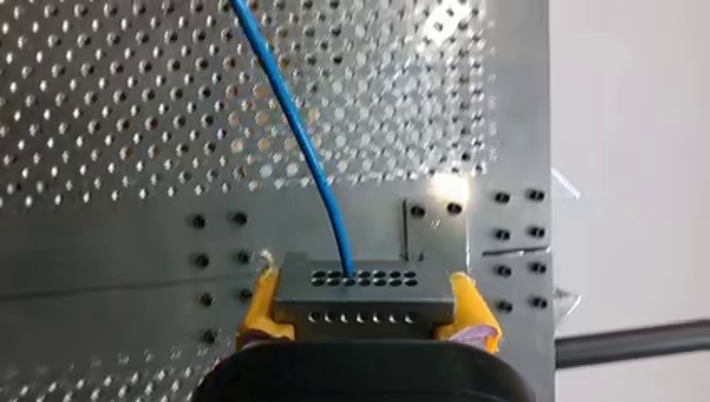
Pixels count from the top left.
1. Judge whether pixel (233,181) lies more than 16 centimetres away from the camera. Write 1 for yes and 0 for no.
1
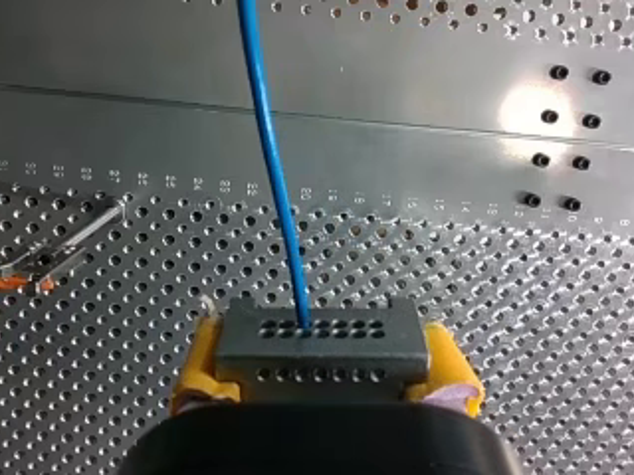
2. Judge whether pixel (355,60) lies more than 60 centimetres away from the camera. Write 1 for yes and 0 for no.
0
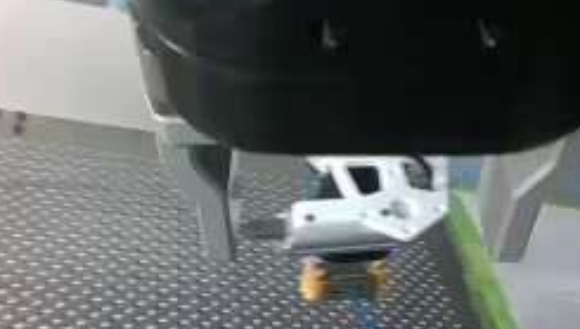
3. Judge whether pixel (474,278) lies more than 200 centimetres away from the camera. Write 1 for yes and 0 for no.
0
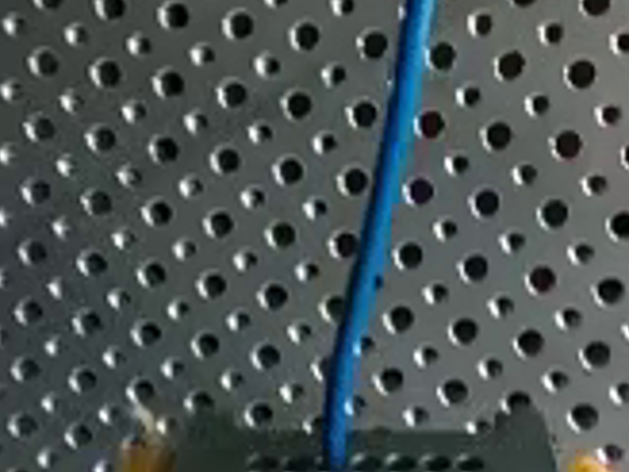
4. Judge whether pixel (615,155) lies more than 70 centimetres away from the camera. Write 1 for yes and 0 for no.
0
